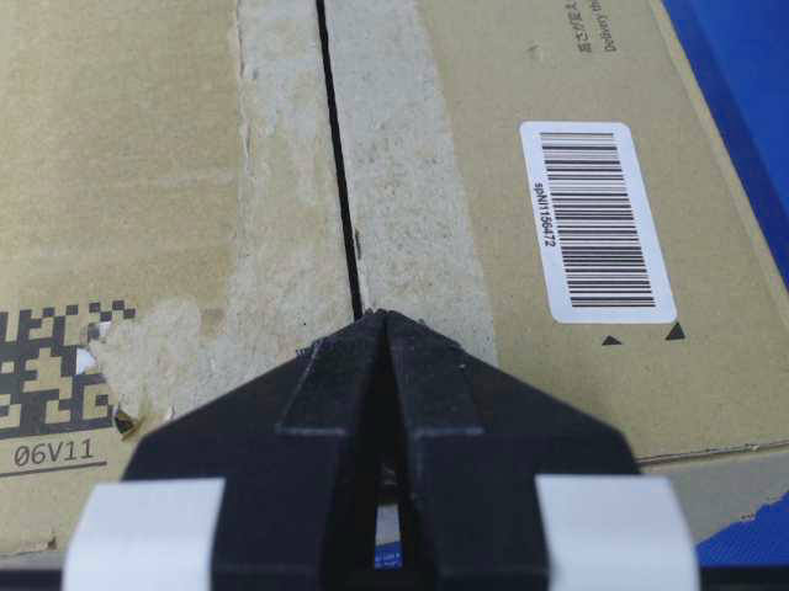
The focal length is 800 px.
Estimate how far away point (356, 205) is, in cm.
15.6
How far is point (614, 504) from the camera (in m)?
0.081
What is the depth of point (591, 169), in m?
0.165
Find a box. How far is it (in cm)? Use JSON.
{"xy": [439, 80], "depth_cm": 17.3}
